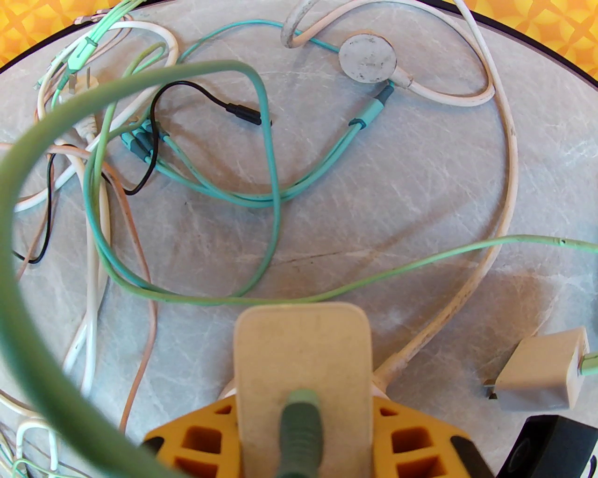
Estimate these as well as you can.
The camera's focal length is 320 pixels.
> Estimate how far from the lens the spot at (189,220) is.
16.9cm
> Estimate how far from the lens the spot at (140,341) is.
15.9cm
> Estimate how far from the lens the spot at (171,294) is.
16.2cm
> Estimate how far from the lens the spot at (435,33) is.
19.3cm
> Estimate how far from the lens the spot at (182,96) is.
18.0cm
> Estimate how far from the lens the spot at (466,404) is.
15.5cm
